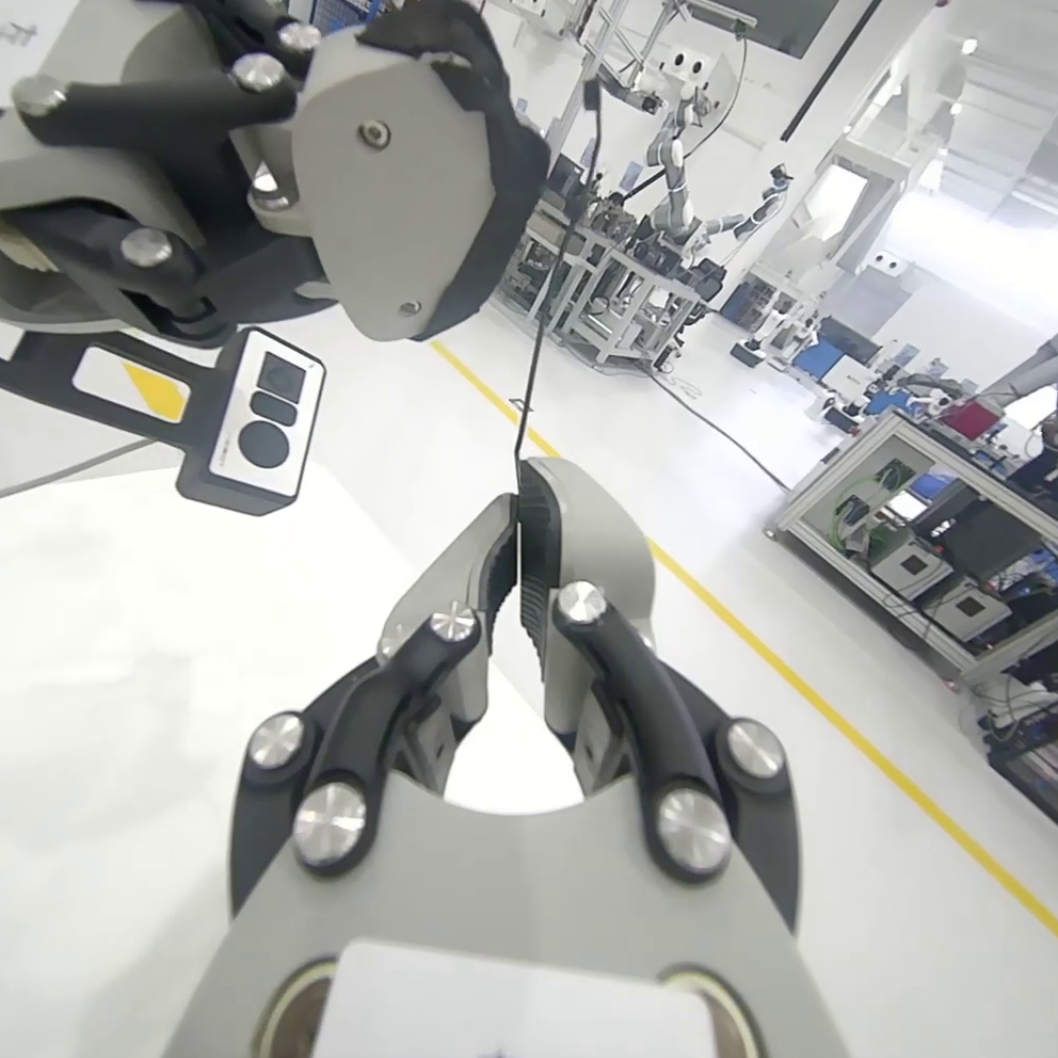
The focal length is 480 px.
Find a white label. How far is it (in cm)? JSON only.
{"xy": [411, 1016], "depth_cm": 4.4}
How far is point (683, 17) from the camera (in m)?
3.86
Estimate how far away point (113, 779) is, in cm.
28.9
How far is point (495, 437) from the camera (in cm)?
228.5
